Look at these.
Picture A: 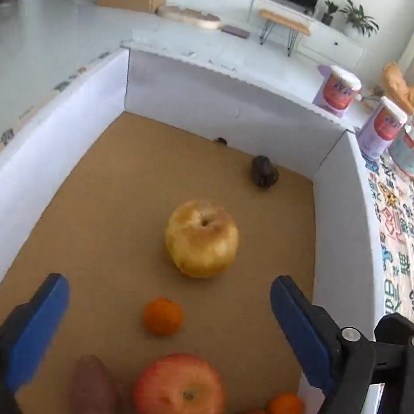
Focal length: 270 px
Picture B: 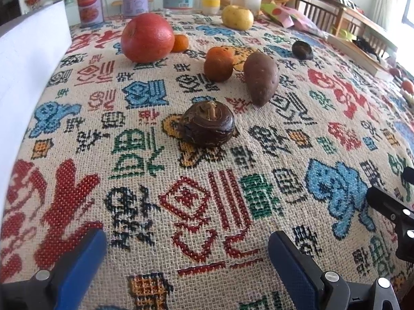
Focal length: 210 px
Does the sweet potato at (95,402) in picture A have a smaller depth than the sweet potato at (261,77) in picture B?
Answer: Yes.
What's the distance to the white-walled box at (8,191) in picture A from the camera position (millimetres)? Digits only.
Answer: 185
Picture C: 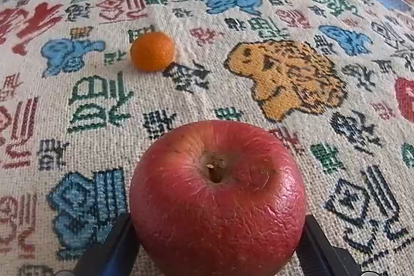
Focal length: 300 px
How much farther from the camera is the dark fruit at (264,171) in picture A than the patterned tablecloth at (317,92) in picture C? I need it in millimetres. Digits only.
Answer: 95
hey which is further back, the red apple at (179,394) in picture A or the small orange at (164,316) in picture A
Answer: small orange
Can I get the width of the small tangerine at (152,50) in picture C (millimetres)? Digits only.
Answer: 33
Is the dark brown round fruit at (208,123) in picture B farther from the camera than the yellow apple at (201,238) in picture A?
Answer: No.
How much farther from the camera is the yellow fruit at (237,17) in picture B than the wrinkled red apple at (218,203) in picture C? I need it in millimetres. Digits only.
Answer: 234
